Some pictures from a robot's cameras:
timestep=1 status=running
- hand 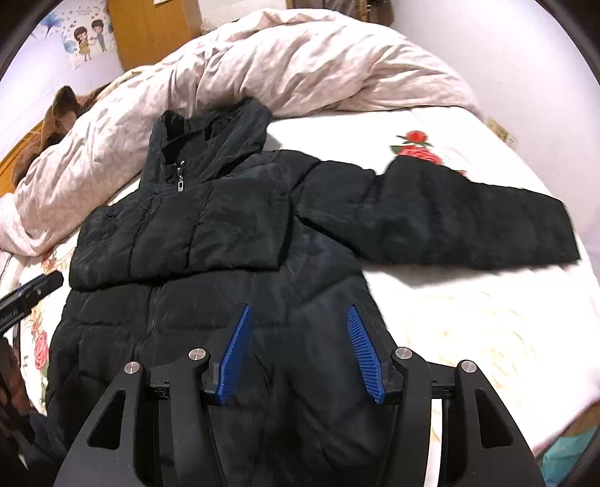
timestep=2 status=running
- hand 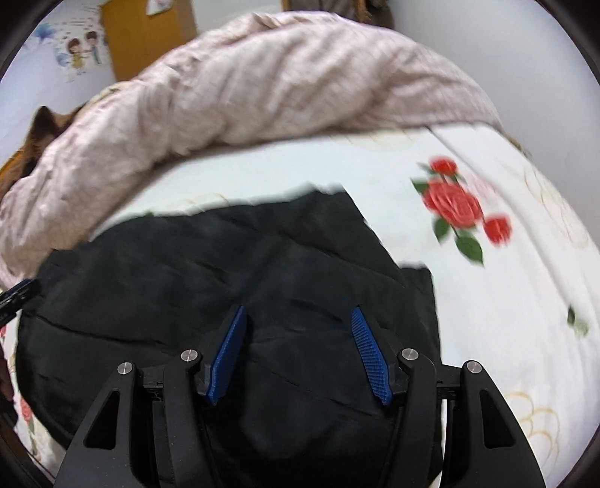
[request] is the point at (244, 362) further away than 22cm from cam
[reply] no
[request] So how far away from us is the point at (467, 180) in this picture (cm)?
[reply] 26.7
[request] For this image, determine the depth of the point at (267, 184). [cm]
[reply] 33.8
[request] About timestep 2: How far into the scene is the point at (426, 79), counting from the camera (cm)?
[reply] 30.4
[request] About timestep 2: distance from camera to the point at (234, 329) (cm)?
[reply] 9.5
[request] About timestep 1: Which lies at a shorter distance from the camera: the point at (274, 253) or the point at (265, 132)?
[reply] point at (274, 253)
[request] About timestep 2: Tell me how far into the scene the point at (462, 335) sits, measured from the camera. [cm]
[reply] 15.9
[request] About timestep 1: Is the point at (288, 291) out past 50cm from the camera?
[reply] no
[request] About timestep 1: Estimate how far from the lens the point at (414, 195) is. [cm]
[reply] 23.1
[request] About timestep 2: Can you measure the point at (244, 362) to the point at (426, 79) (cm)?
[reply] 51.9
